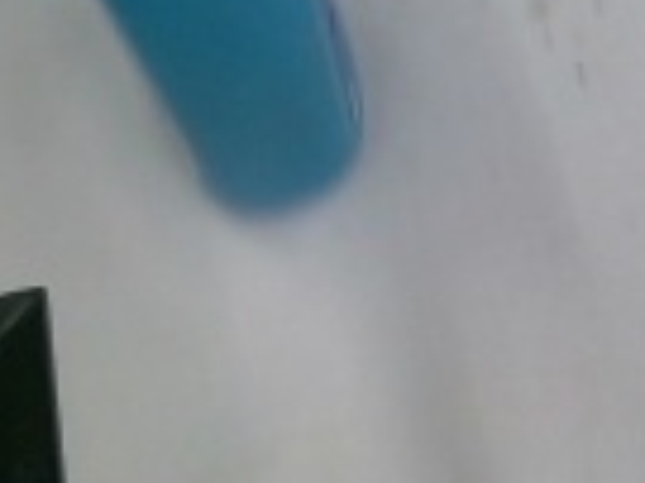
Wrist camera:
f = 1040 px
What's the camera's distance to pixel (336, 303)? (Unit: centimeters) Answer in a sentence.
The camera sees pixel (336, 303) at a depth of 25.6 centimeters.

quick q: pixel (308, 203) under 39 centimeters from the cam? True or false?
True.

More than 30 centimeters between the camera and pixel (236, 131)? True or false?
False.

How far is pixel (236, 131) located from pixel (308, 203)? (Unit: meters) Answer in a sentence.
Going straight from pixel (236, 131) to pixel (308, 203) covers 0.049 meters.

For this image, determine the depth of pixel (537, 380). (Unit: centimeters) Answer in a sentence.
Along the camera's viewing axis, pixel (537, 380) is 24.2 centimeters out.

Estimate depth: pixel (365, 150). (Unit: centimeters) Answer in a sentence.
The distance from the camera to pixel (365, 150) is 27.0 centimeters.

